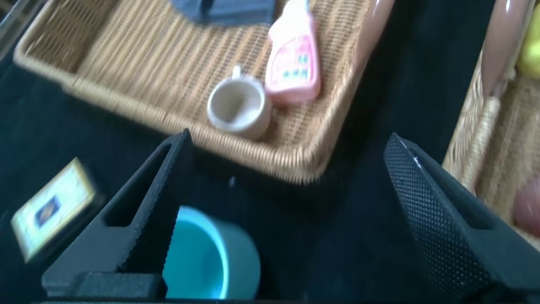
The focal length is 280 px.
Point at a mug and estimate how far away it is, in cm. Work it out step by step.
Position in the image: (239, 108)
Edges: (215, 87), (267, 127)
Apparent size = sqrt((267 - 215)**2 + (127 - 87)**2) = 66 px
Actual size ~ 6.2 cm
Distance = focal length * actual size / apparent size = 280 * 6.2 / 66 = 26.3 cm
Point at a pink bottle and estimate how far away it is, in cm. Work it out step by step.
Position in the image: (293, 74)
Edges: (271, 52), (317, 52)
Apparent size = 317 - 271 = 46 px
Actual size ~ 4.6 cm
Distance = focal length * actual size / apparent size = 280 * 4.6 / 46 = 28.0 cm
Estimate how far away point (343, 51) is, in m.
0.286
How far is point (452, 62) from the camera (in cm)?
26.0
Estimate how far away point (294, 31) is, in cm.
27.1
